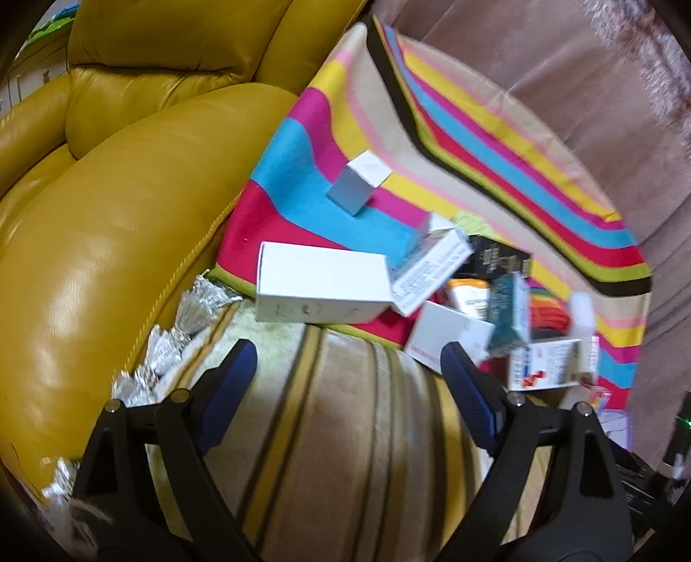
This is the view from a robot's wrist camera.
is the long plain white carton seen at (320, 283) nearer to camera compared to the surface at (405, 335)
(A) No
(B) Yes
B
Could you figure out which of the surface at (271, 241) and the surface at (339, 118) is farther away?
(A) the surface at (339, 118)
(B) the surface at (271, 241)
A
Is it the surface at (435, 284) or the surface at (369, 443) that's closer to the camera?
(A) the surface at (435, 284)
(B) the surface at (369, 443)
B
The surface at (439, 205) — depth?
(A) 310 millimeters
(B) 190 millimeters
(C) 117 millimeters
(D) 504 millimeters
A
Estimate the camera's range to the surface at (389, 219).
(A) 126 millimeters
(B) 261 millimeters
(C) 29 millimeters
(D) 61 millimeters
B
